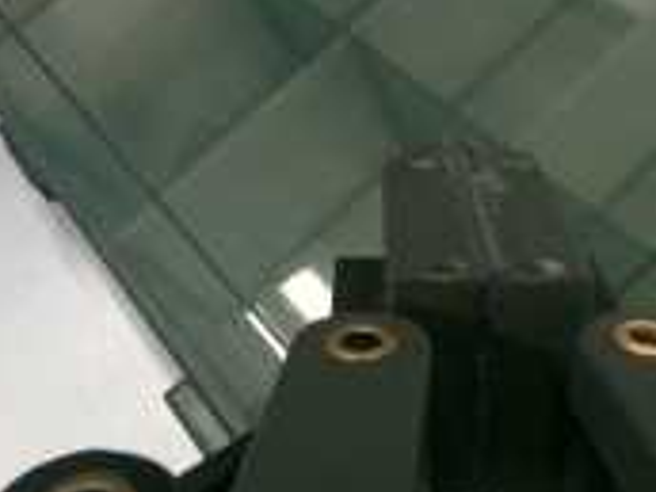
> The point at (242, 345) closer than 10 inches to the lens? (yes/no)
Yes
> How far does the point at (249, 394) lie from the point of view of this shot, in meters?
I'd say 0.128 meters.
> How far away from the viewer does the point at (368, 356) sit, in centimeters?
Its depth is about 7.4 centimeters.
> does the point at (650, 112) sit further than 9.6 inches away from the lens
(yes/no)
No
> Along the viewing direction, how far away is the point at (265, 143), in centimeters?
Its depth is about 17.5 centimeters.
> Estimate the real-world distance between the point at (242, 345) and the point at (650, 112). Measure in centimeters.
About 9.4 centimeters, straight-line.
